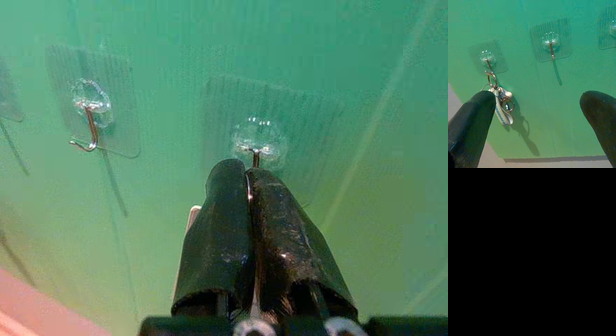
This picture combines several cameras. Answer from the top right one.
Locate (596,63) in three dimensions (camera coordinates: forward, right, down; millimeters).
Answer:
(197, 89, -29)

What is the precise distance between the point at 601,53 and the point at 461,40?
0.186 metres

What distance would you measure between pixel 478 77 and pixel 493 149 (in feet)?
0.770

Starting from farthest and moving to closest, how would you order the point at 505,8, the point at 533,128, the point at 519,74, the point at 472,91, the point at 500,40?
the point at 533,128 → the point at 472,91 → the point at 519,74 → the point at 500,40 → the point at 505,8

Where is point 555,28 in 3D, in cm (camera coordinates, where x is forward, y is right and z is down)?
(17.4, 2.9, -6.7)

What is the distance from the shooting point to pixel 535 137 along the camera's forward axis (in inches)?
12.60

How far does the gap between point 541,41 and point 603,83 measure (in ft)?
0.377

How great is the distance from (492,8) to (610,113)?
16.1 centimetres

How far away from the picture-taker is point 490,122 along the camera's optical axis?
0.091m

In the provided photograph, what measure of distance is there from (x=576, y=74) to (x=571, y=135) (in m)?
0.158

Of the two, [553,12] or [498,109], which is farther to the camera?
[498,109]

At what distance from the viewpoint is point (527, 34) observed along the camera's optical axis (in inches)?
7.05

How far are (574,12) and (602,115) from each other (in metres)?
0.129

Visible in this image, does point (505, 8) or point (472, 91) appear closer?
point (505, 8)

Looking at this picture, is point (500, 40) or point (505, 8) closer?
point (505, 8)

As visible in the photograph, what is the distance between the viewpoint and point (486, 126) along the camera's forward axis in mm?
83

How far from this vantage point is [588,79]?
0.214 metres

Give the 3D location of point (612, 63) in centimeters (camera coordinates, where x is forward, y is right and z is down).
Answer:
(19.6, 11.1, -2.8)

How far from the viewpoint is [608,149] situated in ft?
0.251

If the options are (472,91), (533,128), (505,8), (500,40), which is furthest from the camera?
(533,128)

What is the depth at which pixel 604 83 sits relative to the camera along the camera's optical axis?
0.217m

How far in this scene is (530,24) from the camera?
0.172 meters

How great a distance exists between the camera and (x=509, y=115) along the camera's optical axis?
0.735 feet
